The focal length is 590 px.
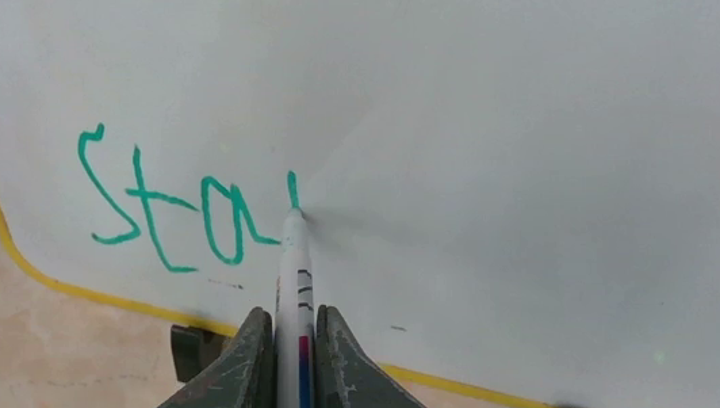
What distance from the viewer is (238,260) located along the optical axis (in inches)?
8.92

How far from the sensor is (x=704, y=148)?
164mm

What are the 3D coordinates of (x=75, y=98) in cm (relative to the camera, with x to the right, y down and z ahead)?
(-9.9, -3.7, 19.8)

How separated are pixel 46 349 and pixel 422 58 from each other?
0.23 meters

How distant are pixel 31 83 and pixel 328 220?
11.5 centimetres

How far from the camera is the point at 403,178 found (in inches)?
7.45

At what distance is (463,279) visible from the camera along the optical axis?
0.21m

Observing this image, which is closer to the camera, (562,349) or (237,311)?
(562,349)

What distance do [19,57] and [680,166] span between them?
20.9cm

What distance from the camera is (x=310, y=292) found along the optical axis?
152 mm

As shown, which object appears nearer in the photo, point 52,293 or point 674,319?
point 674,319

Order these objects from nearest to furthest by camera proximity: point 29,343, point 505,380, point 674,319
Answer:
point 674,319, point 505,380, point 29,343

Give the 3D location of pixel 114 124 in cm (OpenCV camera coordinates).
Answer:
(-8.7, -2.8, 20.2)

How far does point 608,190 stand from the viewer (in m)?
0.18

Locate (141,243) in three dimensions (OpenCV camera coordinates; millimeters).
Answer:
(-90, 16, 233)

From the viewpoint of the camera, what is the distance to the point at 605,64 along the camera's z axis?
0.16m

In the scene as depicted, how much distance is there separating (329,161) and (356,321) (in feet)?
0.24

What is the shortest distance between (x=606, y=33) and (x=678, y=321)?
10.2cm

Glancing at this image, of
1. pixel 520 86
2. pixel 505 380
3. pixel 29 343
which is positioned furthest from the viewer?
pixel 29 343

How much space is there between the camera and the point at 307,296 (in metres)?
0.15

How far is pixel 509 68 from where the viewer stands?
6.40 inches

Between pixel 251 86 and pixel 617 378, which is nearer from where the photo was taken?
pixel 251 86

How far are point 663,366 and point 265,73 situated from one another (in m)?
0.17
